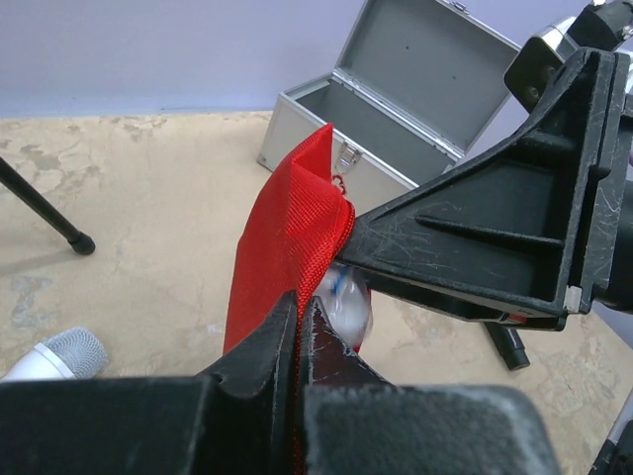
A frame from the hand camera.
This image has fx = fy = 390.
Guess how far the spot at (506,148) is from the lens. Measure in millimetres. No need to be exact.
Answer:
140 mm
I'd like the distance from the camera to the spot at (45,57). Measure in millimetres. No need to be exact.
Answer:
471 mm
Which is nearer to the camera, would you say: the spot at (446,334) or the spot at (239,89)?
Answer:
The spot at (446,334)
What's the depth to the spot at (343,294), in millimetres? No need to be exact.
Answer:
162 mm
